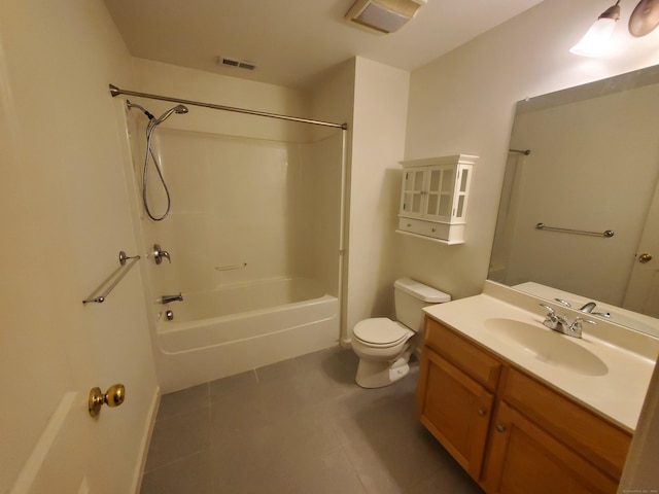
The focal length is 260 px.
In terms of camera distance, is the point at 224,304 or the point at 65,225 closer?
the point at 65,225

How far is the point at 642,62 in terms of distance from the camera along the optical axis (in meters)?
1.01

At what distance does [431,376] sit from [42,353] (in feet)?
4.88

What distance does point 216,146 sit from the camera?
2.31m

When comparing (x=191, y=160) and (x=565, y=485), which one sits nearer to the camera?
(x=565, y=485)

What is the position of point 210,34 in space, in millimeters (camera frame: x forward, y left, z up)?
(1615, 739, 1322)

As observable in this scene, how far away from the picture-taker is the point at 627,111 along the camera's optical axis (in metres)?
1.05

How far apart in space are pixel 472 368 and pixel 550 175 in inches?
40.2

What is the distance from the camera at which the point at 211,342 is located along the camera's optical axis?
5.99 ft

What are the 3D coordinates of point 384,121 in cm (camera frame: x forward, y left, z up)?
(202, -43, 97)

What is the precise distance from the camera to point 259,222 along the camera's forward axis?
2633mm

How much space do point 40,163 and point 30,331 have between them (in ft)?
1.19

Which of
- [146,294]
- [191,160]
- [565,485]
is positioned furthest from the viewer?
[191,160]

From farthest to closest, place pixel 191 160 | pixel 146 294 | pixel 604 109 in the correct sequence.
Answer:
pixel 191 160, pixel 146 294, pixel 604 109

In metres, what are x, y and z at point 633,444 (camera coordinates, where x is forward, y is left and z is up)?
(0.36, -0.42, -0.27)

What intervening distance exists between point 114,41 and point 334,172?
5.09 ft

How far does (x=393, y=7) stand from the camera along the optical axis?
1.29m

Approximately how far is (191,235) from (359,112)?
1.78 metres

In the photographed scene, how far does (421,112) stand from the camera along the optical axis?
6.41ft

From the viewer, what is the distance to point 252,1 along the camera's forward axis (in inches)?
52.1

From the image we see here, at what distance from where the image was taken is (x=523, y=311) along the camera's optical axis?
54.9 inches

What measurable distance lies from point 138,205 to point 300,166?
60.3 inches

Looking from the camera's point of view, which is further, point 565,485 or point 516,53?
point 516,53
